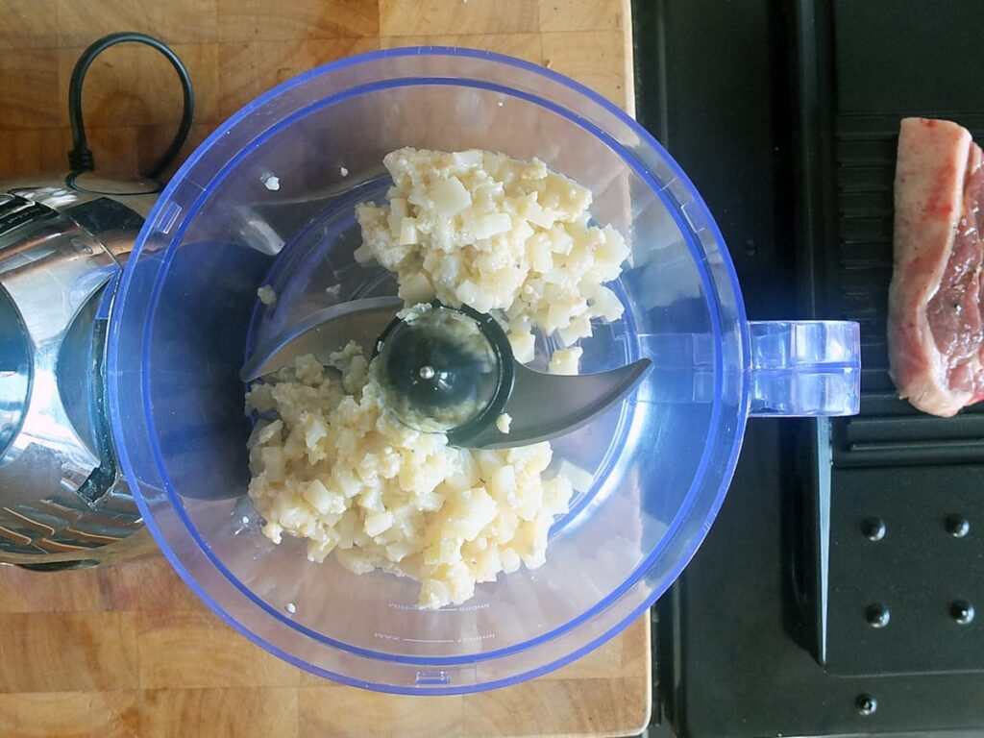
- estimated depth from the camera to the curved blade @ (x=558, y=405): 41.3 cm.
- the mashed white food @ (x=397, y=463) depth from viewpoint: 39.8 cm.
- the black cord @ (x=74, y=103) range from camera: 43.4 cm.
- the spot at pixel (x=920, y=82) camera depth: 48.7 cm.
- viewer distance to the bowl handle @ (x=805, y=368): 40.3 cm.
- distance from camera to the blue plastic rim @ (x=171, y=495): 40.2 cm.
